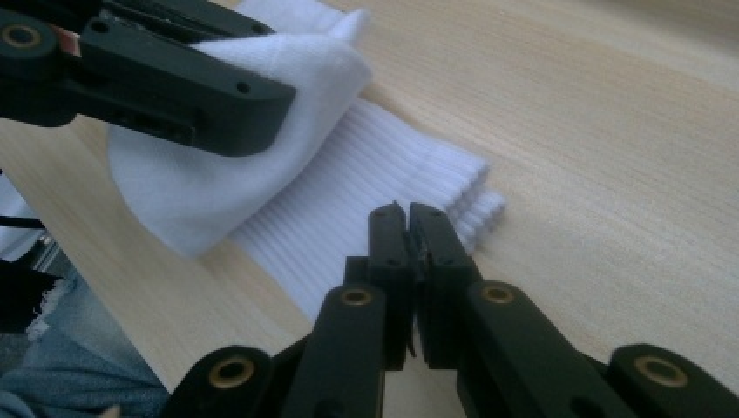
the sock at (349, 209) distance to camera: 11.6 cm
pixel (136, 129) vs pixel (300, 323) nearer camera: Pixel (136, 129)
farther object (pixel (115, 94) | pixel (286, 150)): Pixel (286, 150)
